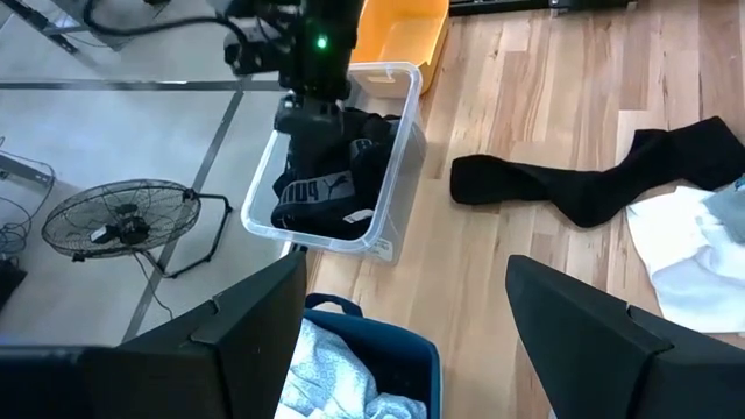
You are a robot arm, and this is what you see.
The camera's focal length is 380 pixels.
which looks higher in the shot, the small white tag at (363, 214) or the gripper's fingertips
the small white tag at (363, 214)

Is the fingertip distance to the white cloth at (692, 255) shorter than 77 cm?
yes

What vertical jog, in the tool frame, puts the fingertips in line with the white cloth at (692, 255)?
down 12.2 cm

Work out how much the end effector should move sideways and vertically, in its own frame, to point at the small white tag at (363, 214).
left 2.5 cm; down 9.9 cm

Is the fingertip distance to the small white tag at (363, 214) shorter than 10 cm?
no

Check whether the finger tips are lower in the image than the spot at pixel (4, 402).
no

